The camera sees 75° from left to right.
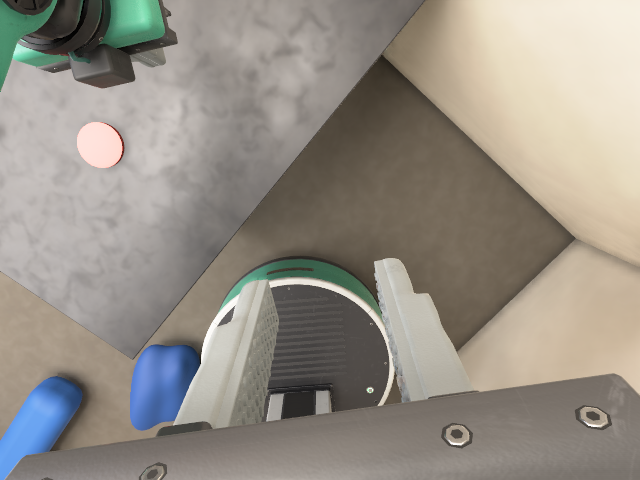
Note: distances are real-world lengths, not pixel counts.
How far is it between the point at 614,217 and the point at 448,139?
1.737 feet

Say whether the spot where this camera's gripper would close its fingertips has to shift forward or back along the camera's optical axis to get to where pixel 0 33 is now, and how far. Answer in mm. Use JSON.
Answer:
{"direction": "forward", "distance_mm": 43}

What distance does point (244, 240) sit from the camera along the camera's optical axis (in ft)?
4.595

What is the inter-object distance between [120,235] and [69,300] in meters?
0.140

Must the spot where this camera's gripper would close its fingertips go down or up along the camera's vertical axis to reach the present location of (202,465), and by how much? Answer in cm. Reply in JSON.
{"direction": "down", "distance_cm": 1.7}

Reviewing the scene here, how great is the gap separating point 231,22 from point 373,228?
3.060ft

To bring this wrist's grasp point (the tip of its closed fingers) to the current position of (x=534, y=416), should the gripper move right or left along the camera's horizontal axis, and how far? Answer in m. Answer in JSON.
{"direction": "right", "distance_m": 0.032}

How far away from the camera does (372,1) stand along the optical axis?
0.533m

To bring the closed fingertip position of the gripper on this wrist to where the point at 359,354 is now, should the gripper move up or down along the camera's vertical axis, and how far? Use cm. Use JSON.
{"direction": "down", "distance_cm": 31.5}

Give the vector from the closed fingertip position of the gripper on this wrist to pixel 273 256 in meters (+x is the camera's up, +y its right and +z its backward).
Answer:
(-0.036, -0.161, -1.253)

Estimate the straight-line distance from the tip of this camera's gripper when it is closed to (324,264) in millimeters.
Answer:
1146

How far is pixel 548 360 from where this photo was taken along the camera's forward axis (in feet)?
3.828

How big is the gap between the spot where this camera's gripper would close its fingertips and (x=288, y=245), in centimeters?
124.7

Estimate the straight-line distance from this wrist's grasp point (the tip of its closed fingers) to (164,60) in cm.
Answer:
35.7

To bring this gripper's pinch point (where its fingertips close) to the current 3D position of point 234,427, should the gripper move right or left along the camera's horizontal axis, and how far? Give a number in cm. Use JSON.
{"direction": "left", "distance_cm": 1.8}

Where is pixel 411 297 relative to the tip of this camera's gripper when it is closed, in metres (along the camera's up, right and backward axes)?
(0.003, 0.026, 0.036)

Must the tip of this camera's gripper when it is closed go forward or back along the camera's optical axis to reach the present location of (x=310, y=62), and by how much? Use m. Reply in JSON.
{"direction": "forward", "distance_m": 0.390}

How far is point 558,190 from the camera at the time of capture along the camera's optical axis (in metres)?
1.077

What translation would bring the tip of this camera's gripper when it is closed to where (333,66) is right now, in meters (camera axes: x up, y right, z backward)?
(0.252, 0.016, -0.391)

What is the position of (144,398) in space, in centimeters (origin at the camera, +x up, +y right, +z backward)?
(-52.7, -58.4, -138.2)
